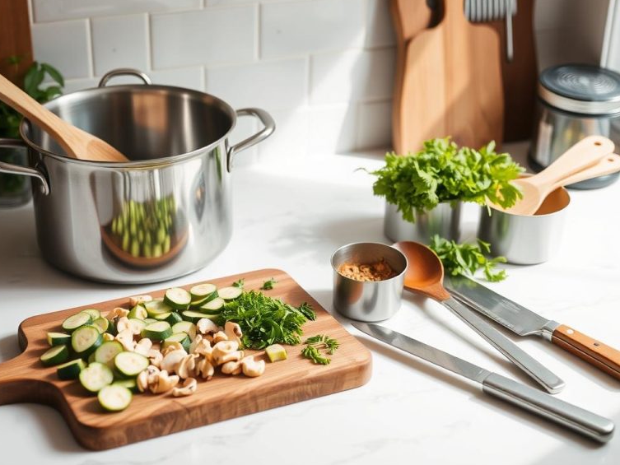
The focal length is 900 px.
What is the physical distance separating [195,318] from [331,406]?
215 mm

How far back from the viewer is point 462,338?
1.20 metres

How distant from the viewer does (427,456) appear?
99 centimetres

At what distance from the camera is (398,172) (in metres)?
1.33

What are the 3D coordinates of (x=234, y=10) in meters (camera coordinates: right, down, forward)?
(-0.12, -0.37, 1.48)

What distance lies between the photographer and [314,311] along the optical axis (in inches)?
46.7

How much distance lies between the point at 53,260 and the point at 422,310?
0.53m

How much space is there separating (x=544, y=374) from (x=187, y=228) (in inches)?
19.7

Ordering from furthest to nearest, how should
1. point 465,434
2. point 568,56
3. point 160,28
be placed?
point 568,56 → point 160,28 → point 465,434

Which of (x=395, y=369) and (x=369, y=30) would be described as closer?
(x=395, y=369)

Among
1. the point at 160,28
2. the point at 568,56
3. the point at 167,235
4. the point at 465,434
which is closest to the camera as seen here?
the point at 465,434

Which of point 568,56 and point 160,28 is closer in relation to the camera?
point 160,28

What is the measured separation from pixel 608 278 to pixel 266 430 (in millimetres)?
599

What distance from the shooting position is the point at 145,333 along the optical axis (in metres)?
1.10

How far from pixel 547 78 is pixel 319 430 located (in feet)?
2.75

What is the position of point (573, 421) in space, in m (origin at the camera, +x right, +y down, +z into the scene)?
(0.29, 0.21, 1.02)

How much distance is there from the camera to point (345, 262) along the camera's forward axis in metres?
1.26

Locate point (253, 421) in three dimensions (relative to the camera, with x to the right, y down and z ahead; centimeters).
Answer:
(-7, 22, 103)

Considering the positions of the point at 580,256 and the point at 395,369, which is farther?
the point at 580,256

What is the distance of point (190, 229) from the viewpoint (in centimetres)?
123

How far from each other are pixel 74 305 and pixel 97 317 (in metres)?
0.09

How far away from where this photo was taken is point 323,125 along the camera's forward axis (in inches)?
65.1

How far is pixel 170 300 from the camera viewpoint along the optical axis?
1.16m
